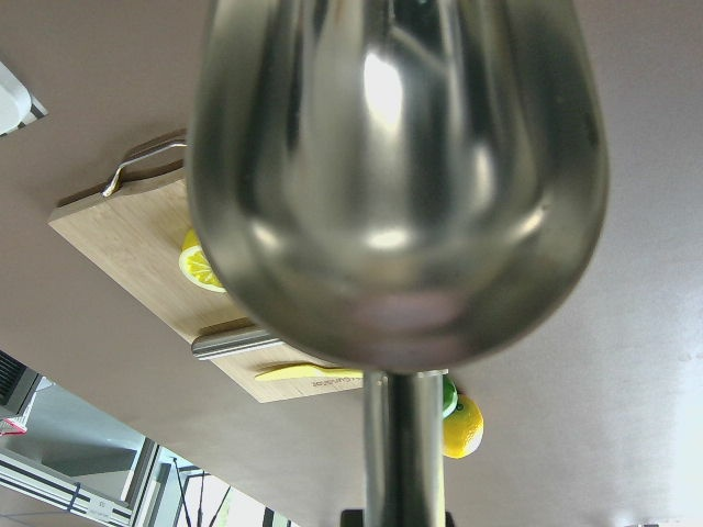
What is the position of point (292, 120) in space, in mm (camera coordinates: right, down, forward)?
(-13, -31, 111)

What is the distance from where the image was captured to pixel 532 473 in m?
0.778

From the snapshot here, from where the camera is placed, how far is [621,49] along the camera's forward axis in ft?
0.958

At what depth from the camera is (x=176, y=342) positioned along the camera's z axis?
56.2 cm

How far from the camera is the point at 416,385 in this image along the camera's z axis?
0.341 ft

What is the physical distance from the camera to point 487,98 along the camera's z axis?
11.2 centimetres

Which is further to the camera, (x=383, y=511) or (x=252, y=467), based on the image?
(x=252, y=467)

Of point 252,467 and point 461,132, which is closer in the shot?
point 461,132

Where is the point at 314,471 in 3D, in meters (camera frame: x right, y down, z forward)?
(-0.063, 0.346, 0.837)

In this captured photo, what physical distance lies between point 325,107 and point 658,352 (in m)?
0.530

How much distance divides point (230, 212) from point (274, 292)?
22mm

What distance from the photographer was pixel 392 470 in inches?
3.96

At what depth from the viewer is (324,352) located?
0.118 m

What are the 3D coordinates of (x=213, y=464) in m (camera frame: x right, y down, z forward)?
(-0.232, 0.339, 0.846)

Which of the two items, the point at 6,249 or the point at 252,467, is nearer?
the point at 6,249

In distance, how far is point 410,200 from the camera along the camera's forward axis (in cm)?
10.7

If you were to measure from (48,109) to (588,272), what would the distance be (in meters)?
0.434

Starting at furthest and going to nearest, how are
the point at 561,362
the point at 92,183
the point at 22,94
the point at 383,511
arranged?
1. the point at 561,362
2. the point at 92,183
3. the point at 22,94
4. the point at 383,511

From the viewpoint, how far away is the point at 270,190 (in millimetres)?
113

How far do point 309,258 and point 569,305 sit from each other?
16.33 inches

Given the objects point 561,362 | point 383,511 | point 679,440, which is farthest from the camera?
point 679,440

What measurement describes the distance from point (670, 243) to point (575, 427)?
0.339m

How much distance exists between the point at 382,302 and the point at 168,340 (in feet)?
1.661
